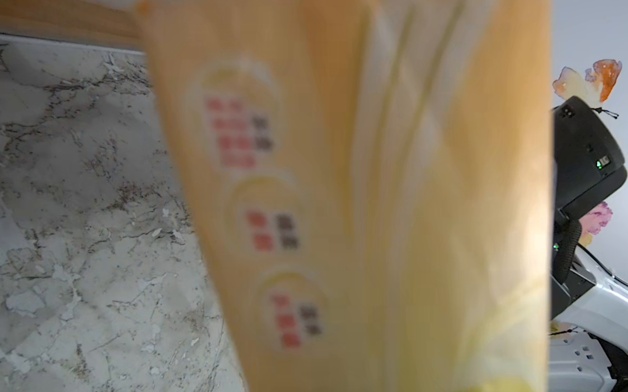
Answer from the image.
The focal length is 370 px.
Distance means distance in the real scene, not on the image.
| range the spot at x=17, y=107 to the spot at x=0, y=207 | 6.6 cm |
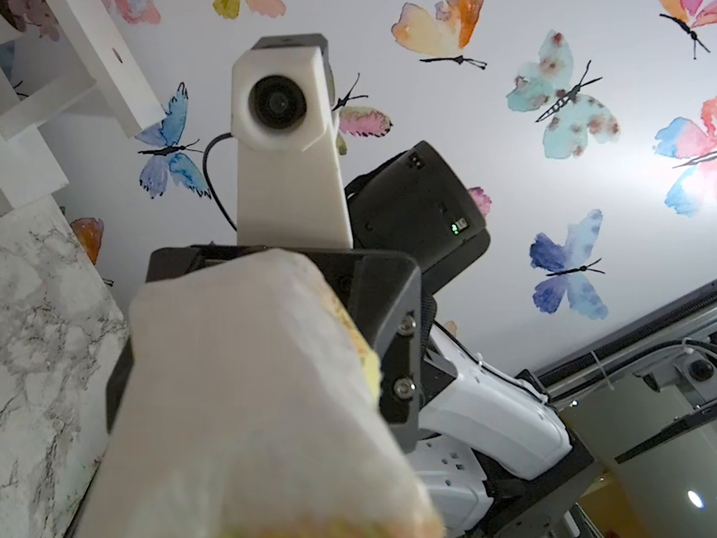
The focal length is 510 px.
| range the spot at x=142, y=2 to the spot at x=376, y=59 | 30.3 cm |
